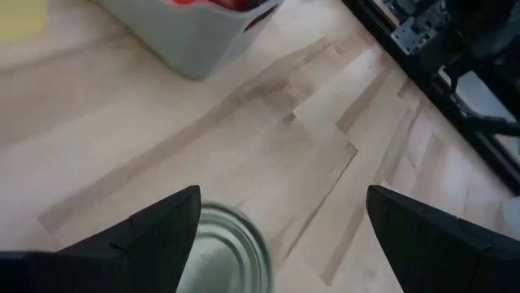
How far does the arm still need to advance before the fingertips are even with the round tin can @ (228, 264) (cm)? 4.9 centimetres
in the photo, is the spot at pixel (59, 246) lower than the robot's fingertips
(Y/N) Y
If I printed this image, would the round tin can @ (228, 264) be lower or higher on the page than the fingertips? lower
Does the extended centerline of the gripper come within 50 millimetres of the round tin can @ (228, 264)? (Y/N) N
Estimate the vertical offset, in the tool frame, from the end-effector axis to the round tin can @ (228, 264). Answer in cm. down 8.4 centimetres
